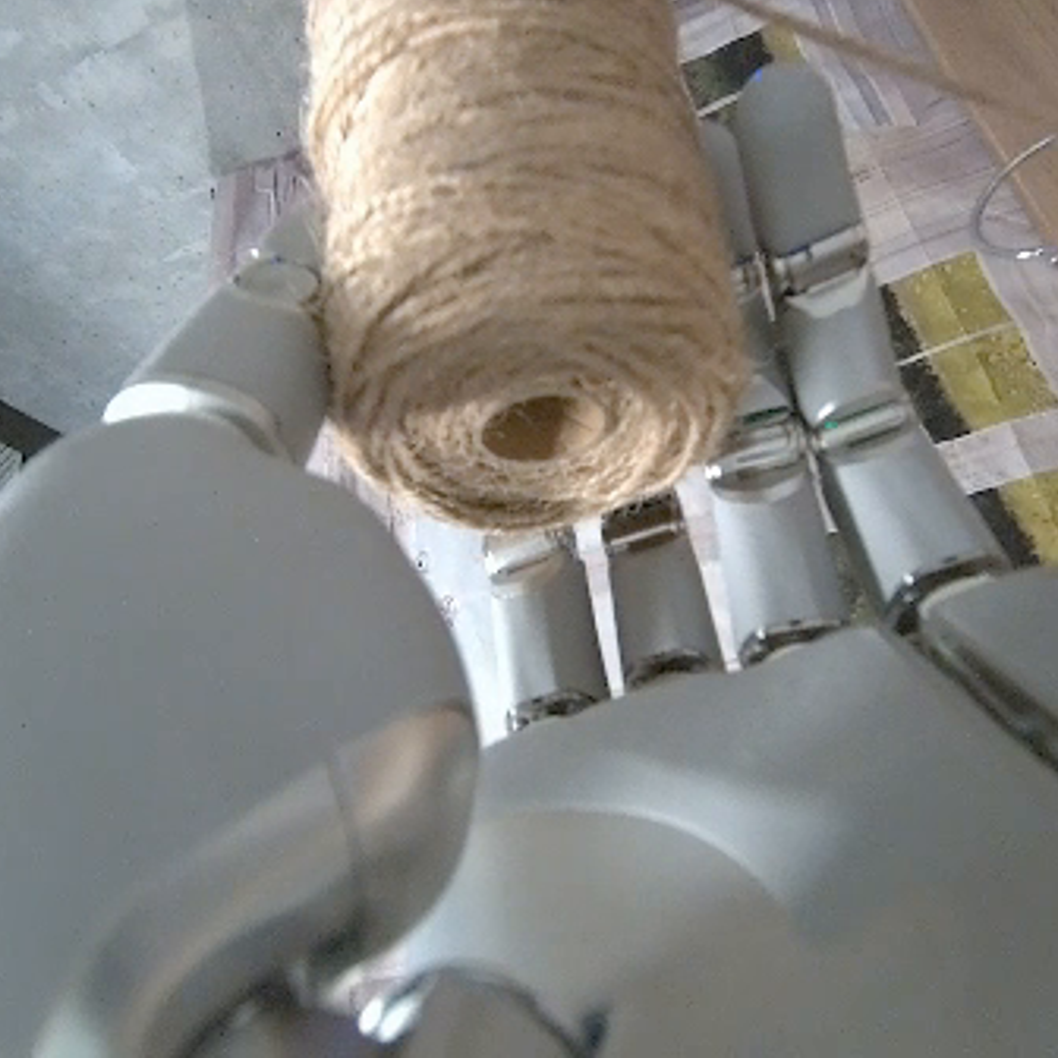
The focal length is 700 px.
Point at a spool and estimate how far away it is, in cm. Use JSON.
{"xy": [524, 303], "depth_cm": 8.1}
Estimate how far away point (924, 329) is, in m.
0.587
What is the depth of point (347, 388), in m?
0.090
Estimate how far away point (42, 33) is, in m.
0.844
